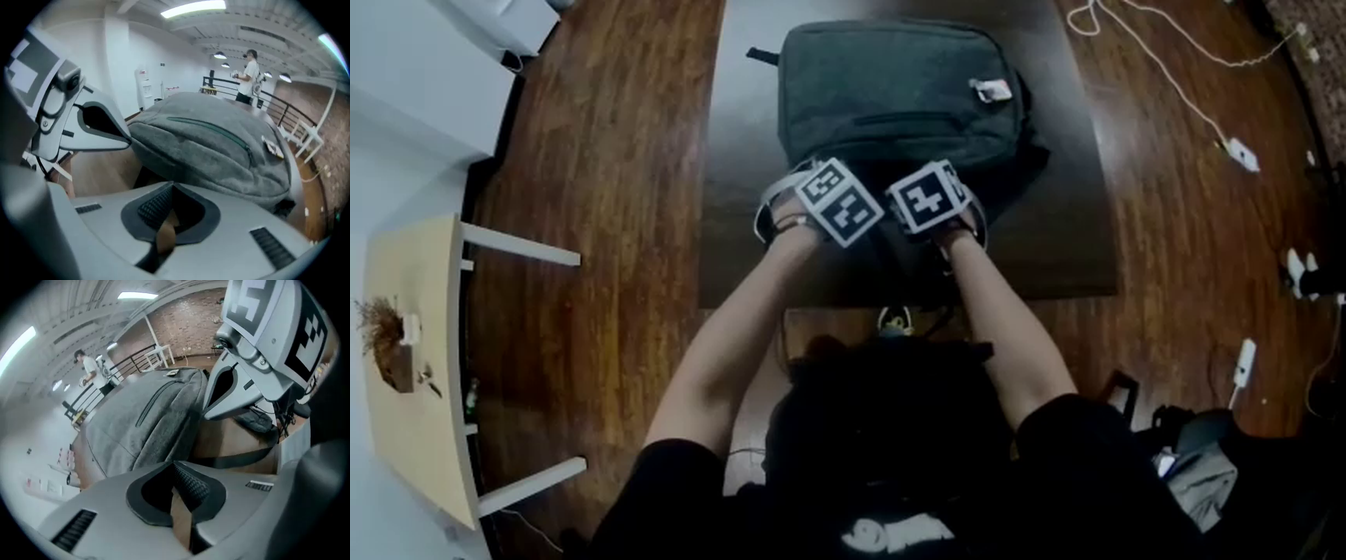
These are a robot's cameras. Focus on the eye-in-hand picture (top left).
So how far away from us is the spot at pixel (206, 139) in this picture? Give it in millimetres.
117
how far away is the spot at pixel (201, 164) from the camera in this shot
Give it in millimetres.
106
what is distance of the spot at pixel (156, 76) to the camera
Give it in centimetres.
223.5
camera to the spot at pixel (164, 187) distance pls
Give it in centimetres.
8.8
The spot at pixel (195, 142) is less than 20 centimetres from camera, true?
Yes
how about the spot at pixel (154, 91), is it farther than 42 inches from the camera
Yes
